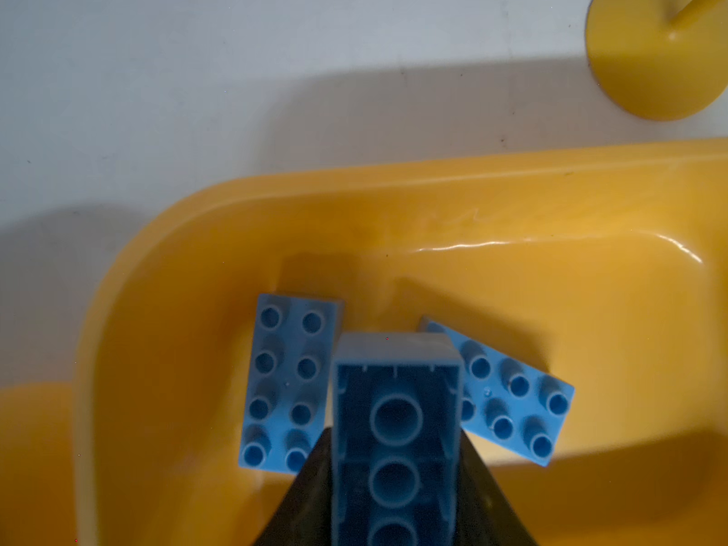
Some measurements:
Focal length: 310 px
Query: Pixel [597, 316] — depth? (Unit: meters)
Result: About 0.134 m from the camera.
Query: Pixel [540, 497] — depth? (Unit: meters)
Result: About 0.135 m from the camera.
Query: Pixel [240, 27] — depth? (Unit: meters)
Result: About 0.149 m from the camera.
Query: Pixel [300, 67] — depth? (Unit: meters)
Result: About 0.147 m from the camera.
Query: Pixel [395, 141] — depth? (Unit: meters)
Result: About 0.143 m from the camera.
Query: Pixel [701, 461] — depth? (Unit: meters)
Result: About 0.129 m from the camera.
